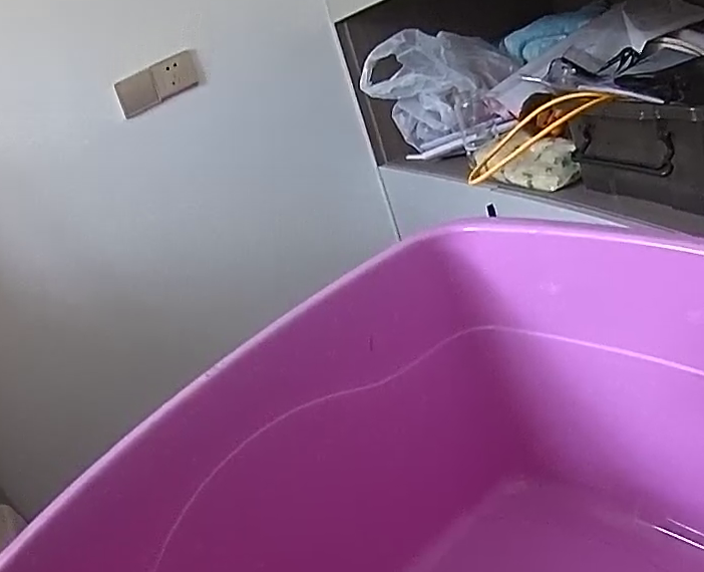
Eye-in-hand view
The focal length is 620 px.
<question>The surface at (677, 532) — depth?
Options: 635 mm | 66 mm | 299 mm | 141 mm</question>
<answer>299 mm</answer>
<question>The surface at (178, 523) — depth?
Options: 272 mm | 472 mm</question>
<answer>272 mm</answer>
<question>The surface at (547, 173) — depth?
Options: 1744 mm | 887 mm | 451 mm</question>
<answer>887 mm</answer>
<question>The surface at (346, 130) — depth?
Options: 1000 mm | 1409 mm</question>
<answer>1409 mm</answer>
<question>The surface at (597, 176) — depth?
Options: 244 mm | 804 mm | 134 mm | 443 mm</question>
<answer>804 mm</answer>
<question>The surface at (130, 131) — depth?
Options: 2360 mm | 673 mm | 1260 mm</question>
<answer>1260 mm</answer>
